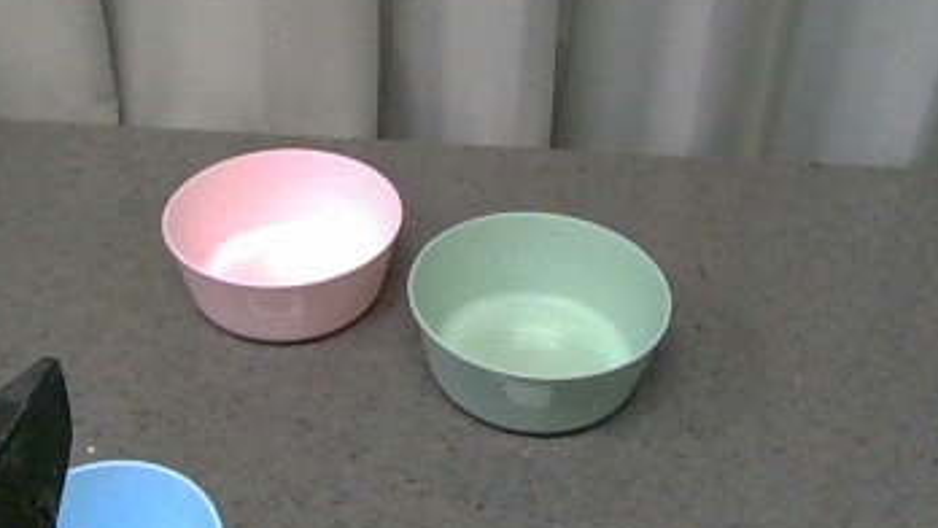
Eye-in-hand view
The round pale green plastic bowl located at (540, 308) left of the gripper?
No.

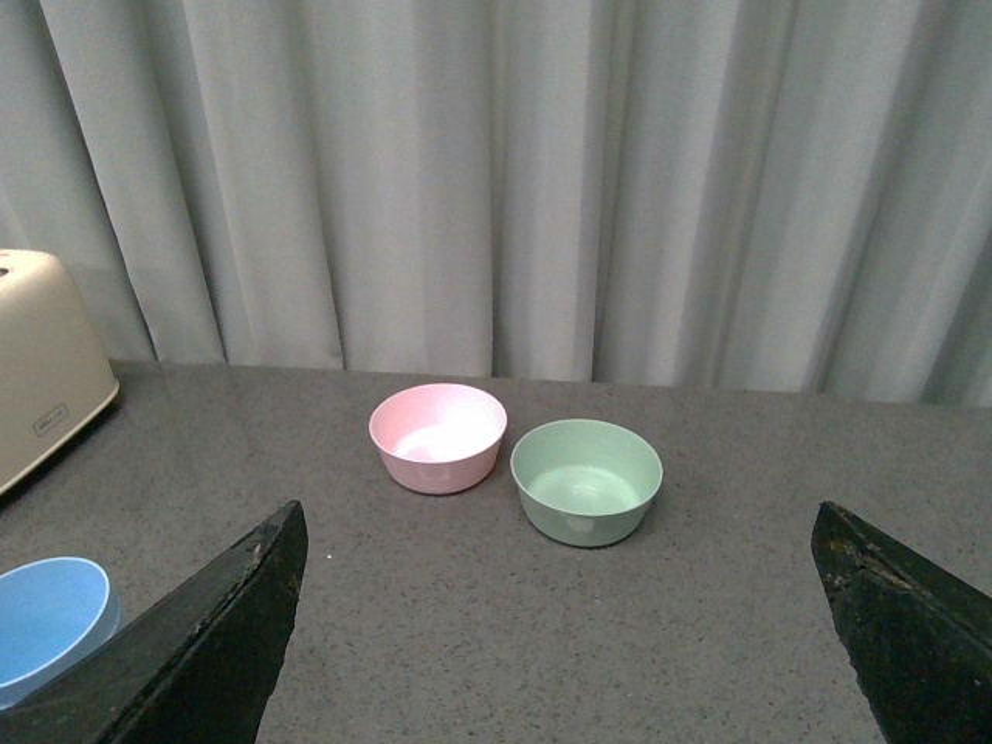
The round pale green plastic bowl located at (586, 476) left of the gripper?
No.

